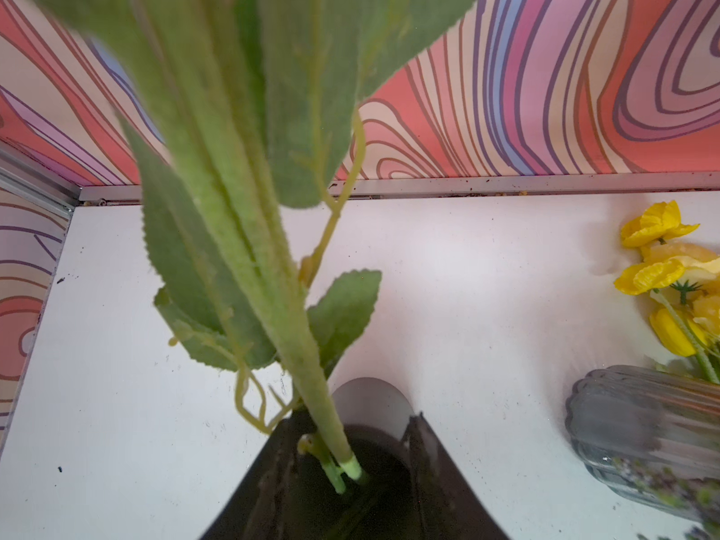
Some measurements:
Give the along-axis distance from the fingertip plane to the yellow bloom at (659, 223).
about 9.2 inches
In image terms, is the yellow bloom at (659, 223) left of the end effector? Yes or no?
no
